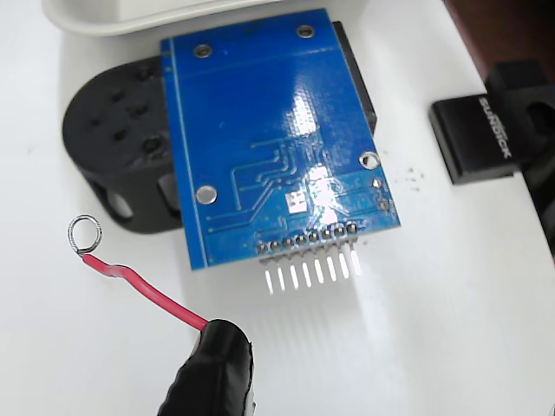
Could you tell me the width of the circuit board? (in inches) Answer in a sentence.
The true width of the circuit board is 3.4 inches.

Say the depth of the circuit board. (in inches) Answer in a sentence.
From where the picture was taken, the circuit board is about 9.9 inches away.

